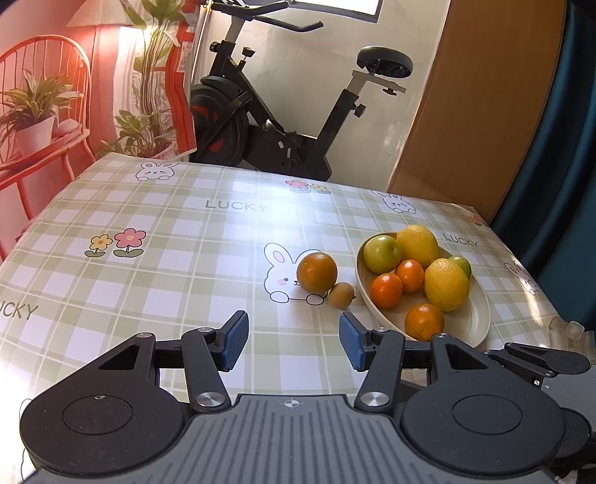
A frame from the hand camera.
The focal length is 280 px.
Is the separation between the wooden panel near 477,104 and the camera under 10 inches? no
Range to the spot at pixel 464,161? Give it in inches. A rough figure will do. approximately 23 inches
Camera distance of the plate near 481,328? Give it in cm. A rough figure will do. approximately 27 centimetres
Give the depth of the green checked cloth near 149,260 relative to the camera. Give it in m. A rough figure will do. approximately 0.28 metres
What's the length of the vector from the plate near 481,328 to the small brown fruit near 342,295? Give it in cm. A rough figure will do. approximately 18 centimetres
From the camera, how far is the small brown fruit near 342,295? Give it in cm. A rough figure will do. approximately 27 centimetres
